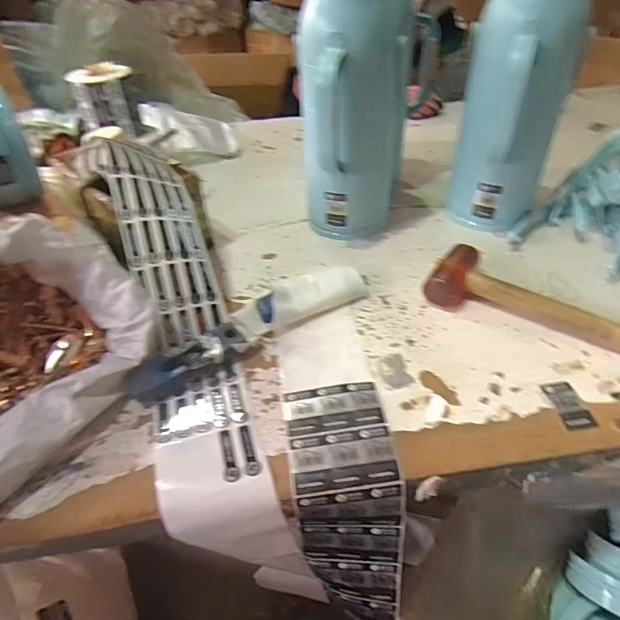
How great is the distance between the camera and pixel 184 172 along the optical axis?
626 mm

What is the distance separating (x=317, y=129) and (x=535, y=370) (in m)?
0.39

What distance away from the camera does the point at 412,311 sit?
561mm

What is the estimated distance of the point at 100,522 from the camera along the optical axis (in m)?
0.38

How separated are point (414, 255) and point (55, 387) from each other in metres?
0.49

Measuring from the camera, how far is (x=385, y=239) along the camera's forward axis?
0.69 meters

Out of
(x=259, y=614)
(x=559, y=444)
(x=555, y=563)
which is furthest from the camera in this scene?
(x=259, y=614)

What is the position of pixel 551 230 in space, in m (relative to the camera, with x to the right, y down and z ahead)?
(0.374, -0.123, 0.680)

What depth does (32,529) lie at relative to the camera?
0.38 m

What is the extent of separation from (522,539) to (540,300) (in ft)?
1.00

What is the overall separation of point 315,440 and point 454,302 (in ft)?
0.85

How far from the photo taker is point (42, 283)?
1.666 ft

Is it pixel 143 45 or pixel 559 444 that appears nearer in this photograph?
pixel 559 444

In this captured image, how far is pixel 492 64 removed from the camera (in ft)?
1.82

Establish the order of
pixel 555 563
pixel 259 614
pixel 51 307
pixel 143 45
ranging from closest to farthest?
pixel 51 307, pixel 555 563, pixel 259 614, pixel 143 45

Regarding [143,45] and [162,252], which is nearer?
[162,252]

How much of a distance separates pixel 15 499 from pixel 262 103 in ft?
4.73

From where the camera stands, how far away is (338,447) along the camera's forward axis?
41.6cm

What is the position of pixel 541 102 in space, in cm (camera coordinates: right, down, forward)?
(30.2, -27.1, 57.3)

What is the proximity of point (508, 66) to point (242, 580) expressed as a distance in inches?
35.58

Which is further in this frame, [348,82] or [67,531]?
[348,82]

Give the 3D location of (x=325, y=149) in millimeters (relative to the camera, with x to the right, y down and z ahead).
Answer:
(20, -207, 566)

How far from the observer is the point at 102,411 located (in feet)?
1.48
